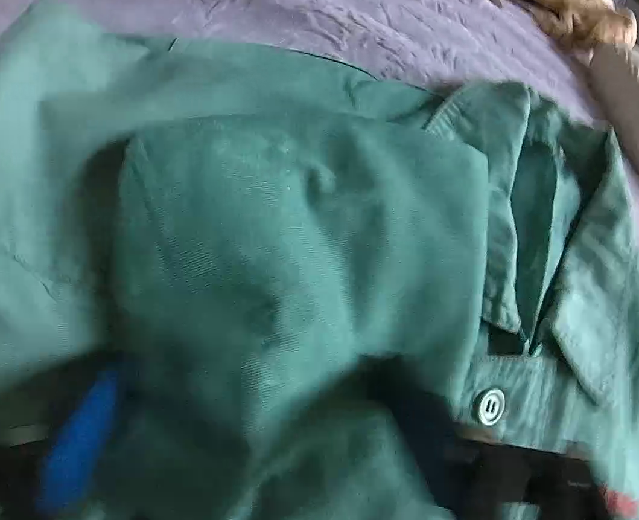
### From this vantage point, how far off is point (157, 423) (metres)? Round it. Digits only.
0.08

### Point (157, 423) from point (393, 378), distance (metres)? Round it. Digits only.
0.06

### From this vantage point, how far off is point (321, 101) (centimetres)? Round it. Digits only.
14

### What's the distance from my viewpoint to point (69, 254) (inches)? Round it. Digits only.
4

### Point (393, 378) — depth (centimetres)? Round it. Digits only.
9

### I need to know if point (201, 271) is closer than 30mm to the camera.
Nope.

